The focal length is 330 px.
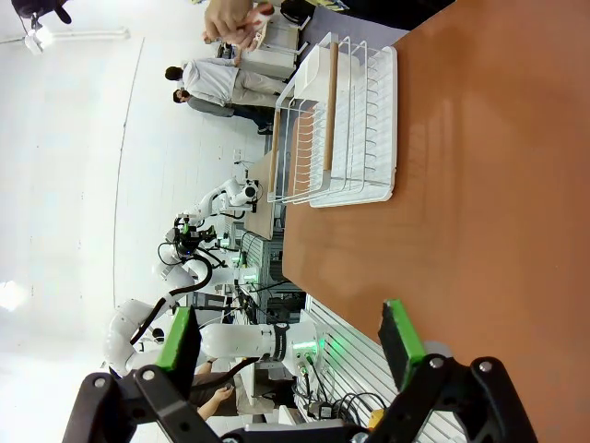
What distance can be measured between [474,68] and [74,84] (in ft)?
14.330

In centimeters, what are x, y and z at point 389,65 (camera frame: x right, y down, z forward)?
(19.2, -33.3, 61.0)

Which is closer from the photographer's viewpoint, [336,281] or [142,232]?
[336,281]

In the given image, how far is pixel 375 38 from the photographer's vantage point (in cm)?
212.0

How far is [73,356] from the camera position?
3219 millimetres

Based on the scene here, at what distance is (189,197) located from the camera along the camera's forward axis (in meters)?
3.772

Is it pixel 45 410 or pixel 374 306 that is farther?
pixel 45 410

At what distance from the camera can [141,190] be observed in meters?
3.569

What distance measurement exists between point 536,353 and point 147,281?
153.93 inches

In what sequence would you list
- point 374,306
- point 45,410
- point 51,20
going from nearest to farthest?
point 374,306 < point 45,410 < point 51,20

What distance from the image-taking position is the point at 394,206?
612 millimetres

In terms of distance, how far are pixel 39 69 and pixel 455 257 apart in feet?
15.842

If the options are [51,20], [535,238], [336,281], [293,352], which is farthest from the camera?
[51,20]

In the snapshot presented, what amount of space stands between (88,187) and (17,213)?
3.374 feet

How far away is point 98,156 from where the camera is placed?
336.6 cm

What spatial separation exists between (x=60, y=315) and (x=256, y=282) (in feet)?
9.549

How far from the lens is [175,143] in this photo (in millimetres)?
3685

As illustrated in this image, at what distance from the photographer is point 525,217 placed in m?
0.323

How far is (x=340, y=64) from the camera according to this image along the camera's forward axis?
25.65 inches

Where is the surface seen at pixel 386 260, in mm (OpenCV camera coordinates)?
(176, 63, 626)

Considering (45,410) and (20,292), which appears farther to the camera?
(20,292)

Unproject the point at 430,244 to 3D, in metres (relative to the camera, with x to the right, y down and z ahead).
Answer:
(0.212, 0.025, 0.499)

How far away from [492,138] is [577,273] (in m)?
0.207
